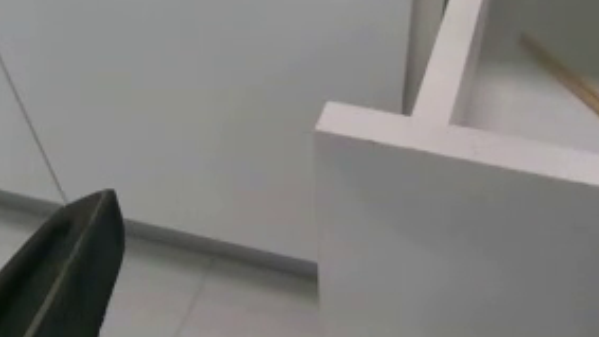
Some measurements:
Input: Along the viewing direction, how far away is the spot at (454, 329), in m?
Output: 0.305 m.
Input: Along the viewing direction, how far away is the spot at (525, 20), in m?
Output: 0.611 m.
Input: Along the viewing direction, how far away is the spot at (153, 49), in m?
Output: 0.595 m.
Input: Along the viewing direction, how far away is the spot at (511, 306), in m?
Output: 0.282 m.
Input: Along the viewing direction, how far away is the spot at (502, 45), in m?
Output: 0.588 m.
Input: Along the viewing direction, how far away is the spot at (288, 160), in m?
Output: 0.644 m.
